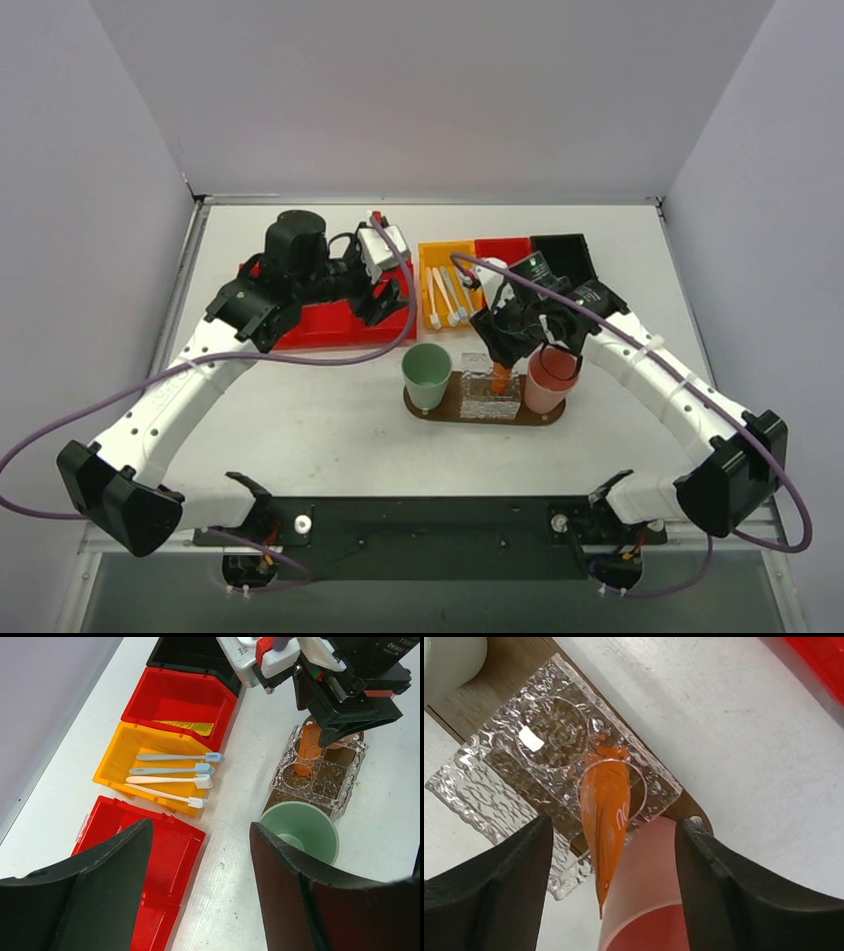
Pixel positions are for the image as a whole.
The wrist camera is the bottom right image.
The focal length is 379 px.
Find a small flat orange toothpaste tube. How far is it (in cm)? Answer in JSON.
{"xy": [604, 824], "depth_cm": 16.5}
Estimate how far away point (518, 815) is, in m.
0.21
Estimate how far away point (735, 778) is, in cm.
31.9
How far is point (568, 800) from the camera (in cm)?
20.5
